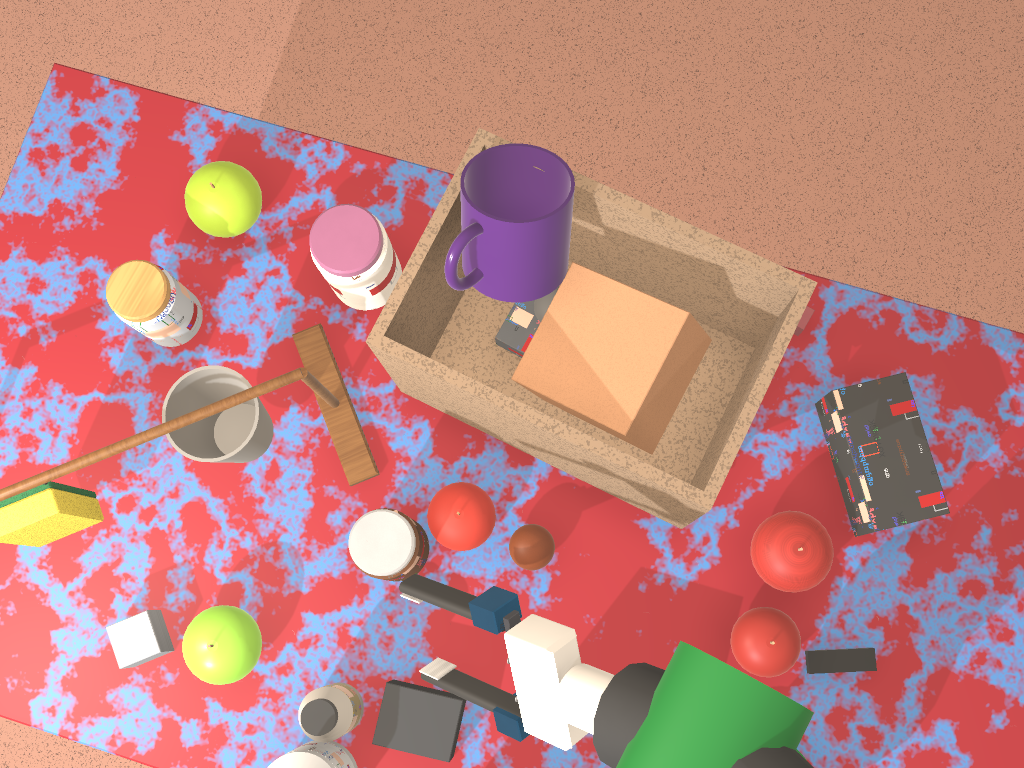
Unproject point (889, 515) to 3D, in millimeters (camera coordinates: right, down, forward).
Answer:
(332, 116, 1051)

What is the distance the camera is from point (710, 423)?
114.3cm

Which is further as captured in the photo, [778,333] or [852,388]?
[852,388]

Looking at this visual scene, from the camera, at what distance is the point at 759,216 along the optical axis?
1878 mm

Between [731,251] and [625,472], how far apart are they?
0.195 meters

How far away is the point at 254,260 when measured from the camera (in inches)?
46.99

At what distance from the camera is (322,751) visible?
3.391ft

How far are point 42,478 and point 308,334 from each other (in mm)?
288

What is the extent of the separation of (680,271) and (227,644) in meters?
0.519

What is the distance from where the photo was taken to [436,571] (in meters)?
1.129

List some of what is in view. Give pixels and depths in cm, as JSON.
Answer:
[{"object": "block", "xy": [840, 660], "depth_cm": 108.8}]

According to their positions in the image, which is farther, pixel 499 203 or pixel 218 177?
pixel 218 177

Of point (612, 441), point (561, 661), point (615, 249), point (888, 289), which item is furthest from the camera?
point (888, 289)

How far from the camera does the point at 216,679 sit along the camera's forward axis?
106.8 cm

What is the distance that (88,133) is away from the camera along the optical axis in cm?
122.6

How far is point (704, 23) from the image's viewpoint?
6.372ft

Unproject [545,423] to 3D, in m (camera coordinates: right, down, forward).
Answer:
(0.026, 0.031, 0.929)

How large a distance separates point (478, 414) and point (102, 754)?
1.059m
